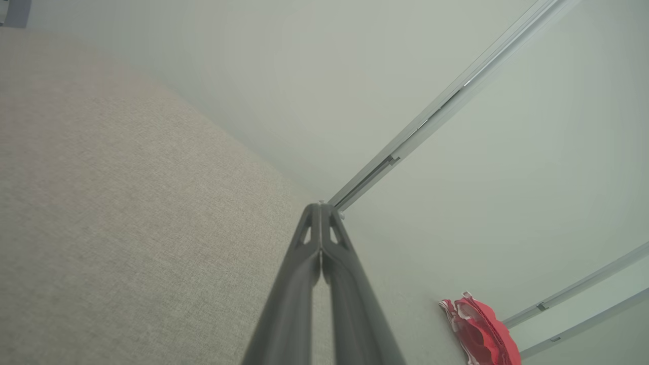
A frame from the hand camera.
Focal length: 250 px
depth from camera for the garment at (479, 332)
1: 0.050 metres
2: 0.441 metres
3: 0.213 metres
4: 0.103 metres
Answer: 2
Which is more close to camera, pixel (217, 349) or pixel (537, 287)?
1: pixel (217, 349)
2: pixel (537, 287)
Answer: 1
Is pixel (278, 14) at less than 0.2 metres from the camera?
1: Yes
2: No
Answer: 2
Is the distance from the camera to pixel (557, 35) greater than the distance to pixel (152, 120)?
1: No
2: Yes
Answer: 2
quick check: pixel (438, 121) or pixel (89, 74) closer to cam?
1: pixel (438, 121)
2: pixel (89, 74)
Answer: 2
